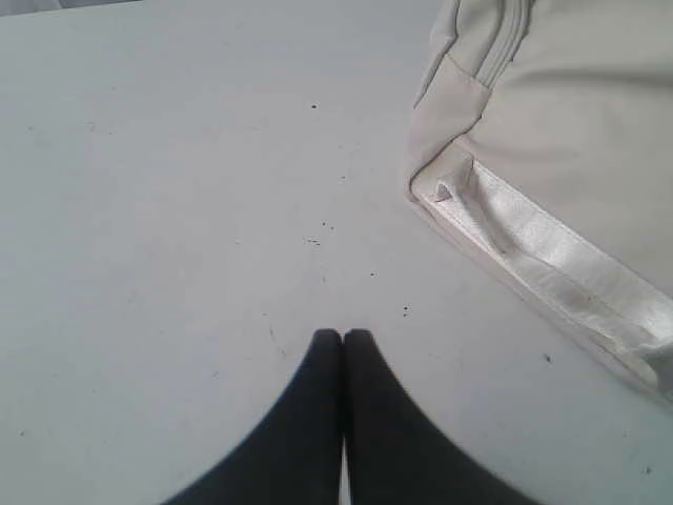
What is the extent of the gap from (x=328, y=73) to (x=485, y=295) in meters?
0.29

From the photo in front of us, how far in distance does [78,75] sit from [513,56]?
0.44 metres

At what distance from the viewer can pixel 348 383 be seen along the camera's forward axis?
3.60 inches

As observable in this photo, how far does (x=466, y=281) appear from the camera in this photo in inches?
11.44

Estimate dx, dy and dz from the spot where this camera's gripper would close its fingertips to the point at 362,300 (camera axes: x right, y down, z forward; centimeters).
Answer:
(1.4, 0.8, 16.9)

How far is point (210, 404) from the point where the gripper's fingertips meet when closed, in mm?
153

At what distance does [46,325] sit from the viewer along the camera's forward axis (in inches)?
11.58

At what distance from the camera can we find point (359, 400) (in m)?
0.09

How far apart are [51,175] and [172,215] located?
0.401 ft

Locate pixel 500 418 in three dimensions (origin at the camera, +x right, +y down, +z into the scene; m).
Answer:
(0.074, 0.085, 0.234)

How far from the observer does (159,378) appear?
0.26 m

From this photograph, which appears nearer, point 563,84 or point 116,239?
point 563,84

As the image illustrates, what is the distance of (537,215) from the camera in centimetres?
26.2

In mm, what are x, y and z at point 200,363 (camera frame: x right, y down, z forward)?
(-69, 69, 267)

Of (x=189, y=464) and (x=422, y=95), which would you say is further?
(x=422, y=95)

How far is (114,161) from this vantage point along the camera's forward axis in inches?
16.20

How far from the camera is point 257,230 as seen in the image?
1.106 ft

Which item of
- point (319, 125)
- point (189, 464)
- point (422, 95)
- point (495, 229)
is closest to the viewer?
point (189, 464)

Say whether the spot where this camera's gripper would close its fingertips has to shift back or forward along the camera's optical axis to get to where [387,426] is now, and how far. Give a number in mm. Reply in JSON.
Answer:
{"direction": "back", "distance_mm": 42}

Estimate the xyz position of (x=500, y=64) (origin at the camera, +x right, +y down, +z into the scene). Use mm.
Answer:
(95, -94, 299)

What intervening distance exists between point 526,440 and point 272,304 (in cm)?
14.3

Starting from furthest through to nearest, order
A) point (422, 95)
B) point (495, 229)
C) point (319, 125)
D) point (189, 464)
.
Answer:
point (319, 125), point (422, 95), point (495, 229), point (189, 464)

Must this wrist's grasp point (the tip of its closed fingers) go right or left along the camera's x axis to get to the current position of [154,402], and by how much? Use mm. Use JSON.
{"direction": "left", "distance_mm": 90}

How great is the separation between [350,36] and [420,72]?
0.11m

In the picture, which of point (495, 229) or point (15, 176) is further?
point (15, 176)

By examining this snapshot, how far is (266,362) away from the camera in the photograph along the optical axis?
26.4cm

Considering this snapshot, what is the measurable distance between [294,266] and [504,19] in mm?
183
